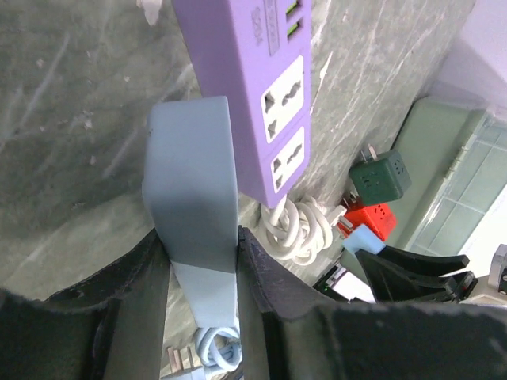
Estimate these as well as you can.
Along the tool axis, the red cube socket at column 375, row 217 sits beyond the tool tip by 20 cm.
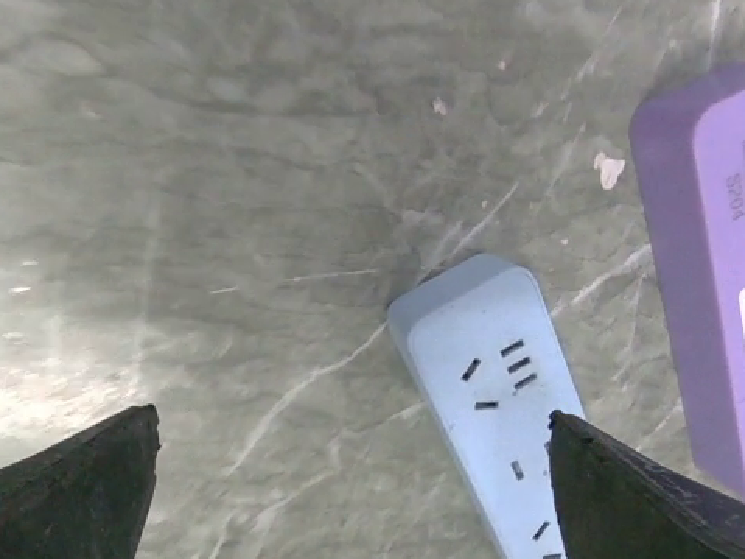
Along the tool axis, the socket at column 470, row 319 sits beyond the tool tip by 5 cm.
